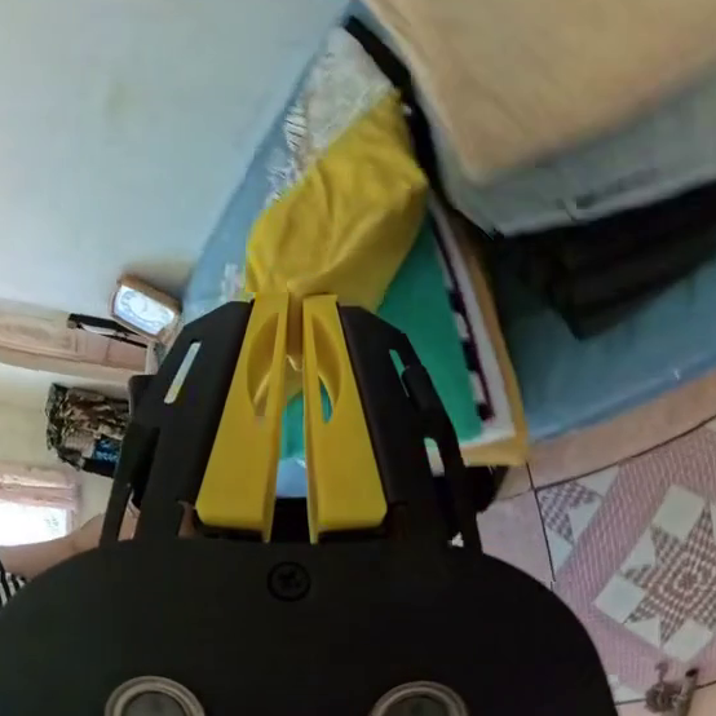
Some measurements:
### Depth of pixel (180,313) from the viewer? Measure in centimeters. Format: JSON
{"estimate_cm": 163.3}

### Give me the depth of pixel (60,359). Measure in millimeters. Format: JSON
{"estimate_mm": 2299}

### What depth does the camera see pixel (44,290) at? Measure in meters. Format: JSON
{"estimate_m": 1.437}

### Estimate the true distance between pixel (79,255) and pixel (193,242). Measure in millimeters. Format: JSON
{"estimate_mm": 574}

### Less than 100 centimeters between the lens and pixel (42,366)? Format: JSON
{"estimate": false}

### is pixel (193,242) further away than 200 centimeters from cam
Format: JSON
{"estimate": false}

